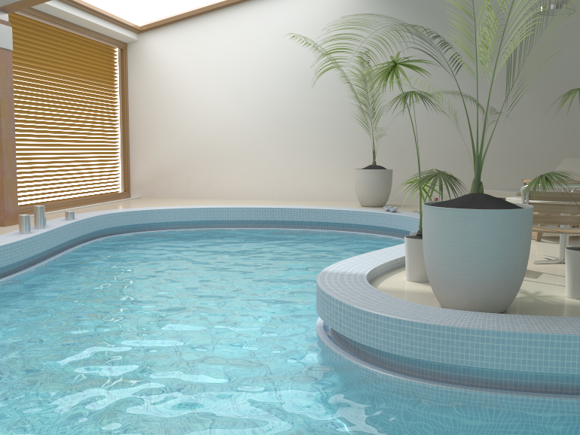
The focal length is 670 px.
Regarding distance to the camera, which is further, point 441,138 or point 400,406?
point 441,138

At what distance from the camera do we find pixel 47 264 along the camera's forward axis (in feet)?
23.4

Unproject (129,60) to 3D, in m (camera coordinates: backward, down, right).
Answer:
(-13.03, -3.05, -3.11)

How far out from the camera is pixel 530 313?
401 cm

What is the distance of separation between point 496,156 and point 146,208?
6.25m

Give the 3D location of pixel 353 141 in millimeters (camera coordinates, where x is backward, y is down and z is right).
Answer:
(-12410, -1420, 1183)

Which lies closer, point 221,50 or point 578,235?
point 578,235

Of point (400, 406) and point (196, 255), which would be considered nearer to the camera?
point (400, 406)

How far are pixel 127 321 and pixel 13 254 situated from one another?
228cm

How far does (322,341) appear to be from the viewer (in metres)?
4.32

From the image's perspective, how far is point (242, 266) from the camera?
23.3 feet

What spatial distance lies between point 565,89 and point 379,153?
3.41 meters

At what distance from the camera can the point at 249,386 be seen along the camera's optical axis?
3.49m

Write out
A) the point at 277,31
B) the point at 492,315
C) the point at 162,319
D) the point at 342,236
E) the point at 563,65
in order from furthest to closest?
the point at 277,31 → the point at 563,65 → the point at 342,236 → the point at 162,319 → the point at 492,315

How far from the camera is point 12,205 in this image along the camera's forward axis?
8495 millimetres

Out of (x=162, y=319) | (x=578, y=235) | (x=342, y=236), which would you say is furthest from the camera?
(x=342, y=236)

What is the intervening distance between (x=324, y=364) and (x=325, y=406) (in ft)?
2.05

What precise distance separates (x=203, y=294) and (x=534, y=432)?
3317mm

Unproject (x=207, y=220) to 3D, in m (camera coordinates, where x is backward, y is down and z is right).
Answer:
(-10.33, 0.04, -1.27)

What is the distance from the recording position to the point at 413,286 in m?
4.80

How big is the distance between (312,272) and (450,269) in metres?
2.92

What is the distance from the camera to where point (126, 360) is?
3.93 meters

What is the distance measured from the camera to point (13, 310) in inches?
202
